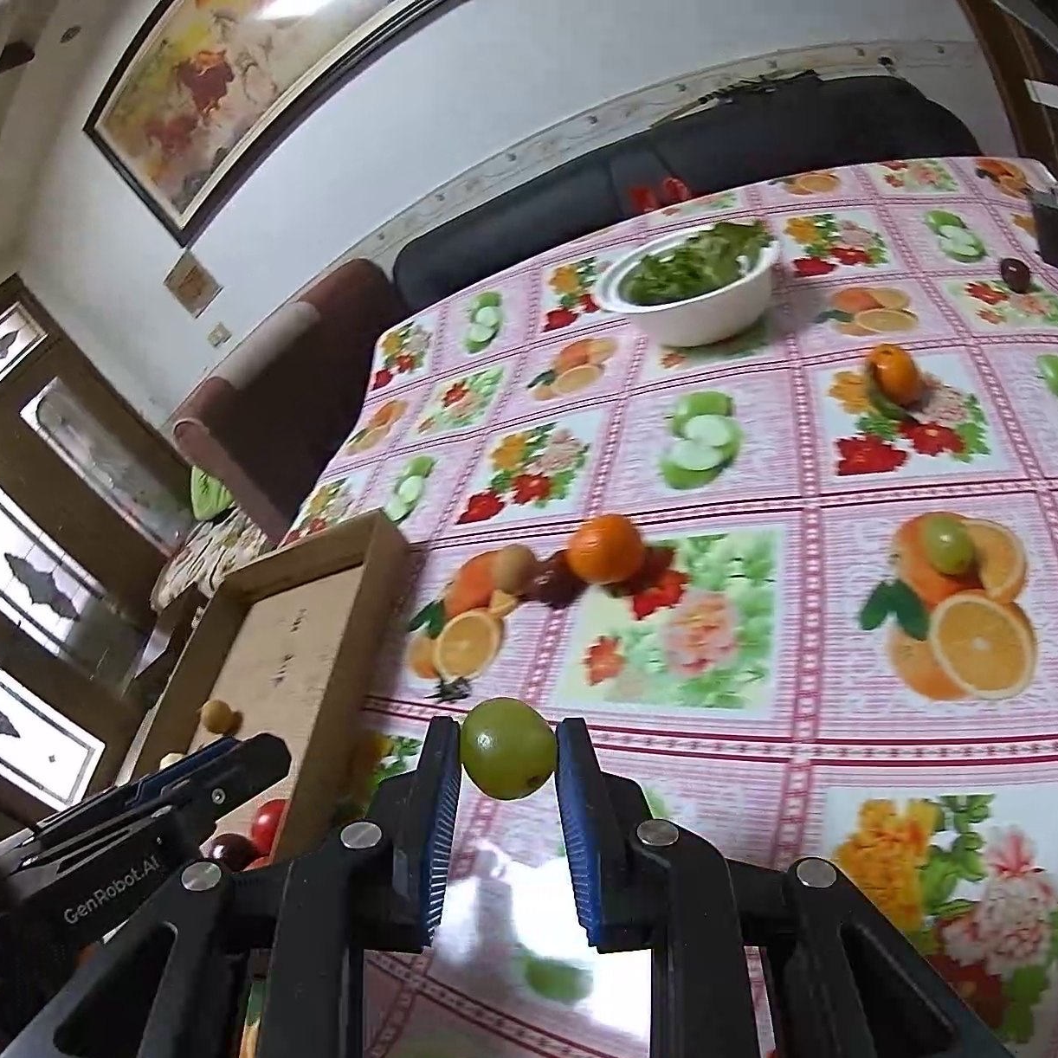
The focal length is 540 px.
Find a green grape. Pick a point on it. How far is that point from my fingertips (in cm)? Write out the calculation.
Where the fingertips would meet: at (508, 743), depth ≈ 12.9 cm
Green grape: at (509, 750), depth ≈ 11.2 cm
Forward = object depth − fingertip depth = 11.2 − 12.9 = -1.7 cm
Right of the fingertips ≈ 0.0 cm
Down from the fingertips ≈ -0.3 cm
Distance = √(forward² + right² + down²) = √((-1.7)² + 0.0² + (-0.3)²) = 1.7 cm
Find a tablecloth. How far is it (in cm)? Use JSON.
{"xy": [793, 486], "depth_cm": 22.9}
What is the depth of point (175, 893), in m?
0.056
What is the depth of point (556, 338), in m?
0.458
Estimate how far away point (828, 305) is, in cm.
29.4
